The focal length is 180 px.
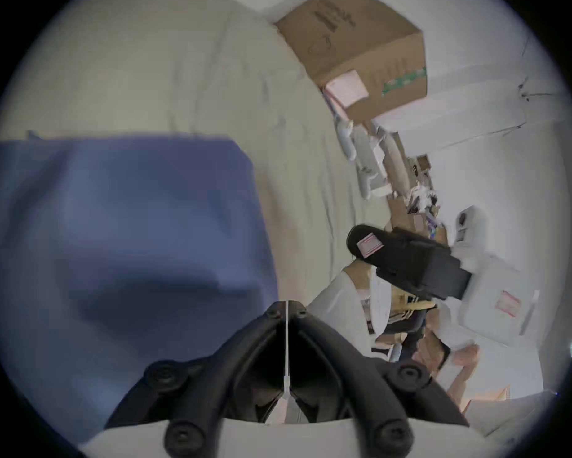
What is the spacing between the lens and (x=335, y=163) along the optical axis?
39.4 cm

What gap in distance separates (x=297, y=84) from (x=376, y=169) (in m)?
0.400

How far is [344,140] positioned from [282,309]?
534 mm

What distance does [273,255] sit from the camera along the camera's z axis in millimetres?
189

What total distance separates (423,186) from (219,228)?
2700 millimetres

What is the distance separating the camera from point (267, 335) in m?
0.073

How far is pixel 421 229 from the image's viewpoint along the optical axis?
3.827 feet

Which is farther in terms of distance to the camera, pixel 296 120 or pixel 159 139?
pixel 296 120

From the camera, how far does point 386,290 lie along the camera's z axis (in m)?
0.600

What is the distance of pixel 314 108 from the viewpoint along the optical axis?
0.401m

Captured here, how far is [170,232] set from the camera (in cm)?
11.3

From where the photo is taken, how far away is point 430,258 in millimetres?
107

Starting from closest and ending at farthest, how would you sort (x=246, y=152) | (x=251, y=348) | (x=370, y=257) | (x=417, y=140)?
(x=251, y=348) < (x=370, y=257) < (x=246, y=152) < (x=417, y=140)

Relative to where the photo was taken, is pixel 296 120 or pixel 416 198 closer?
pixel 296 120

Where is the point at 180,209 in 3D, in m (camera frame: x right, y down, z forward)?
(-0.082, -0.015, 0.122)

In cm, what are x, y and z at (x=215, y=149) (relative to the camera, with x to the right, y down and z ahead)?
(-7.0, -7.8, 15.4)

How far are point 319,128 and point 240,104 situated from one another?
0.248 m

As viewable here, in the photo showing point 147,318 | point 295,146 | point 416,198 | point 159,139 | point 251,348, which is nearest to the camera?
point 251,348

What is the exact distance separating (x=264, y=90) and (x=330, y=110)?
0.377 meters

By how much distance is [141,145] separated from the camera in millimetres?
100

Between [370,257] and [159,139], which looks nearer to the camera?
[159,139]

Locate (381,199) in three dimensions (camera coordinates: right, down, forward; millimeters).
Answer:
(474, -149, 784)

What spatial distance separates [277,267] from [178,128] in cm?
17.6
